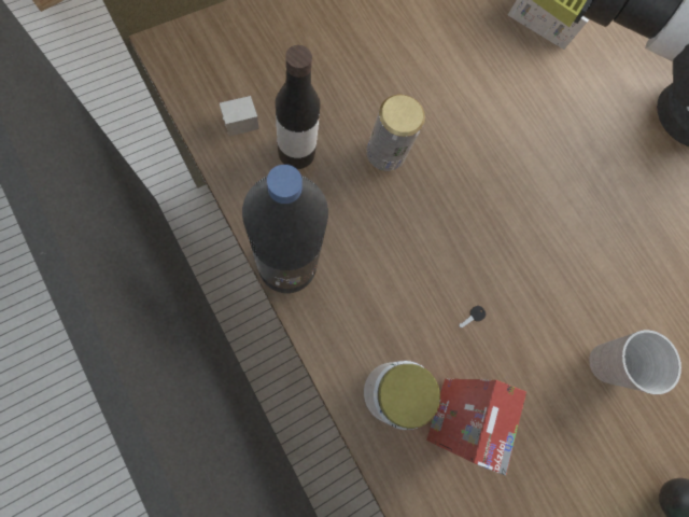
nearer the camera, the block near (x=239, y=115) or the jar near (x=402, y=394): the jar
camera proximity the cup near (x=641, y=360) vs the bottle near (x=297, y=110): the bottle
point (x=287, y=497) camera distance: 84.3 cm
